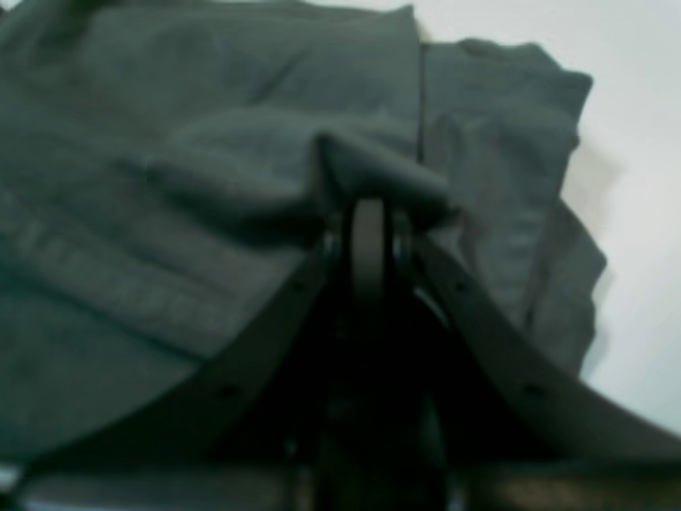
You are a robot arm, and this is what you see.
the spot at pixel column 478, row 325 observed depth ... 7 centimeters
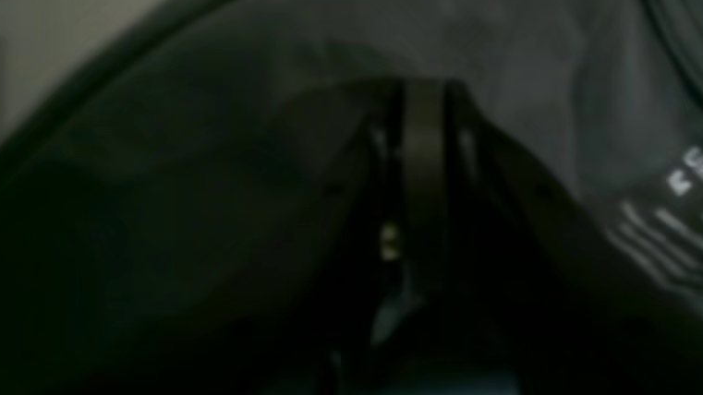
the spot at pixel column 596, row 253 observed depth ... 6 centimeters
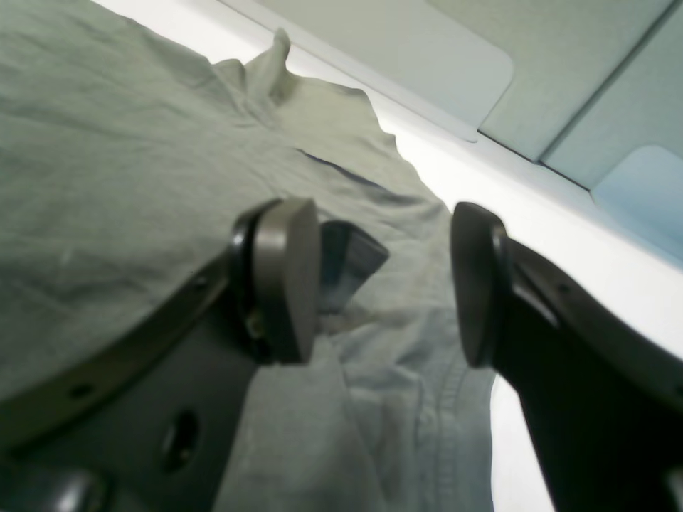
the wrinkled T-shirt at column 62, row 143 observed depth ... 22 centimeters
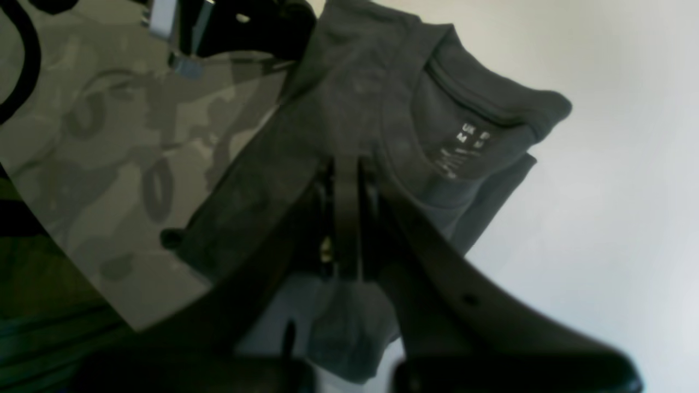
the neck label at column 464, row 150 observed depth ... 20 centimeters
